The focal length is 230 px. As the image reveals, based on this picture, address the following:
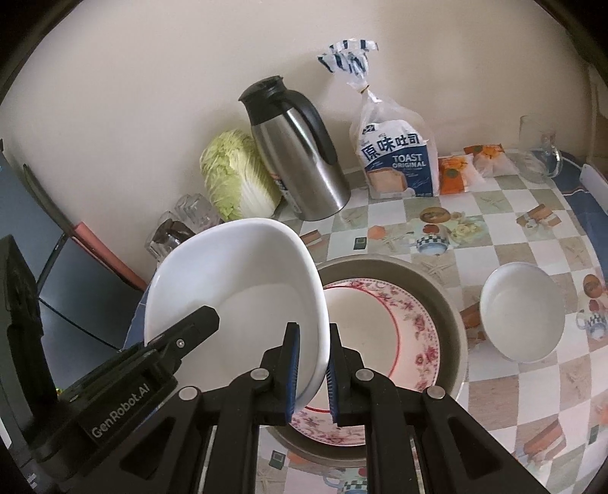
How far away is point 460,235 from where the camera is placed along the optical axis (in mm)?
293

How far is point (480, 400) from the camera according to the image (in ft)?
0.558

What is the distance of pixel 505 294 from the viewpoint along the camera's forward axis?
19.6 cm

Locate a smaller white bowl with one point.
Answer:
[523, 312]

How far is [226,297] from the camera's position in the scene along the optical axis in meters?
0.167

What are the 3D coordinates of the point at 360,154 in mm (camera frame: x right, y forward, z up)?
(83, 333, 179)

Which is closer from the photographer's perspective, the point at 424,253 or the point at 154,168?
the point at 424,253

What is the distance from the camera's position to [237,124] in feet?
1.482

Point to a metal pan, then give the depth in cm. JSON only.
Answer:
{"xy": [437, 293], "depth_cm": 21.3}

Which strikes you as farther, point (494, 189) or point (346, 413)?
point (494, 189)

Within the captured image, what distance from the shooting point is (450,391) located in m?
0.153

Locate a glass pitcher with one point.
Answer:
(540, 152)

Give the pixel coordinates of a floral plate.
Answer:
(384, 334)

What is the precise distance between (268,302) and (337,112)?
0.427 meters

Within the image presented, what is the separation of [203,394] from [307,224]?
40.9cm

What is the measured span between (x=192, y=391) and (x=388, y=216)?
37.9 centimetres

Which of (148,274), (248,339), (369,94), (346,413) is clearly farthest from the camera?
(148,274)

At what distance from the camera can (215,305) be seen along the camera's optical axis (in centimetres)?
16.3

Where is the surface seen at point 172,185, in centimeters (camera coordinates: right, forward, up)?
(-43.9, 63.1, 26.7)

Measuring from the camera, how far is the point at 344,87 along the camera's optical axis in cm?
35.3

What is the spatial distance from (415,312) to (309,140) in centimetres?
30.0
